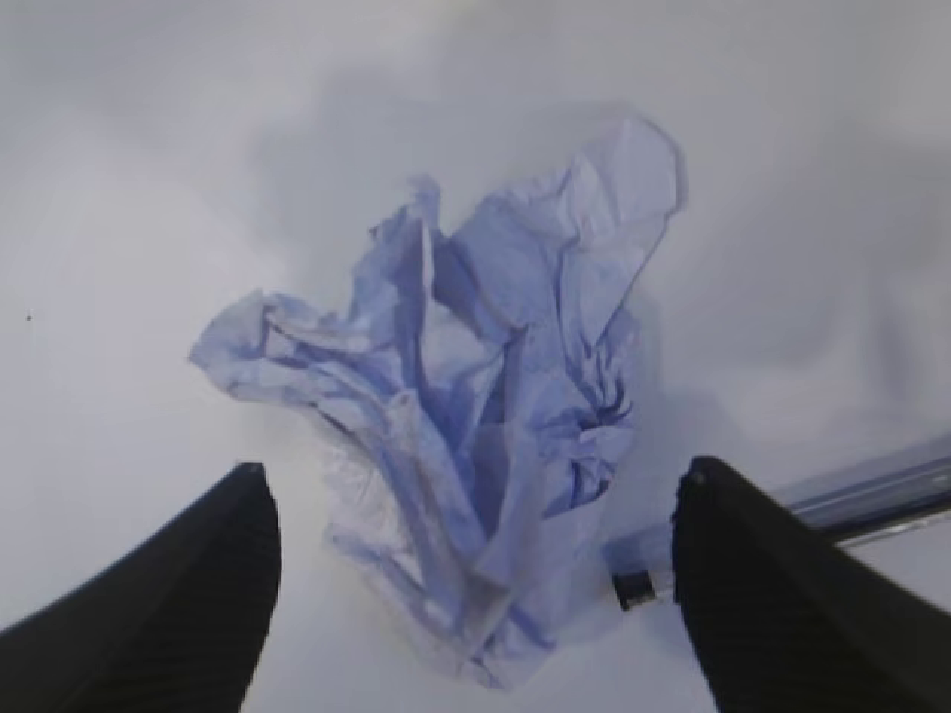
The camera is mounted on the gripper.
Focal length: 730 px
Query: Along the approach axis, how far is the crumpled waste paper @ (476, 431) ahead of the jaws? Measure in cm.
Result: 0.6 cm.
